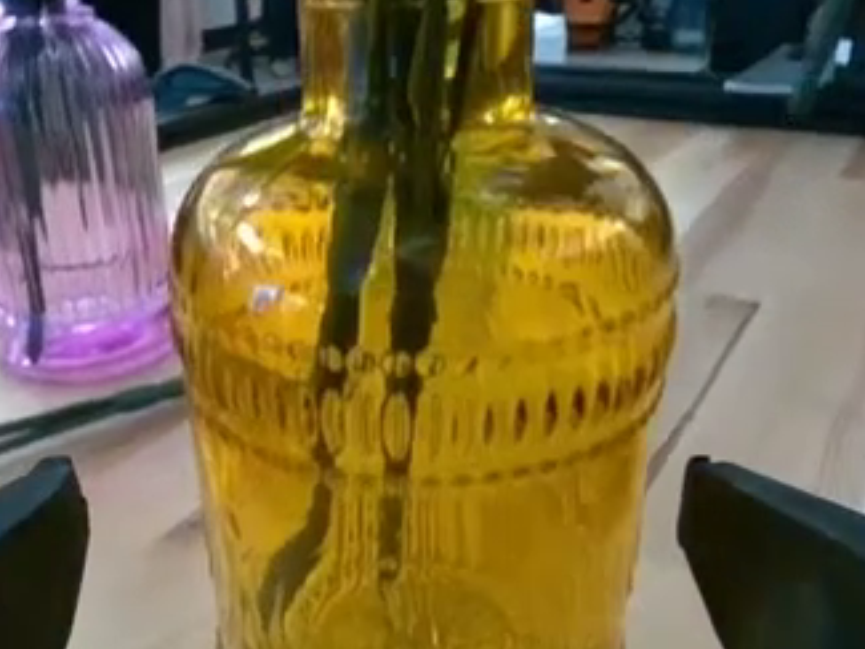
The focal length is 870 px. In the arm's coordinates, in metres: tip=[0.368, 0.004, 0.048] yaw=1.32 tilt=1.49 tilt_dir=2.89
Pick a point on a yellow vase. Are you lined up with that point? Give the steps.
Yellow vase: at (427, 339)
Where the gripper would land if lowered straight down: (392, 495)
Offset right in the image ~ 0.002 m
Offset up in the image ~ -0.009 m (measured parallel to the ground, though from here the point appears above the landing spot)
Image right, in the arm's axes = (cos(yaw), sin(yaw)) = (cos(1.32), sin(1.32)) = (0.248, 0.969)
Image up, in the arm's axes = (-sin(yaw), cos(yaw)) = (-0.969, 0.248)
Move = offset right * image right + offset up * image up = 0.002 * (0.248, 0.969) + (-0.009) * (-0.969, 0.248) = (0.009, 0.000) m
Target = tip + move = (0.368, 0.004) + (0.009, 0.000) = (0.377, 0.004) m
Distance to move = sqrt(0.009**2 + 0.000**2) = 0.009 m
Lined up (within 0.02 m)? 0.009 < 0.02, so yes
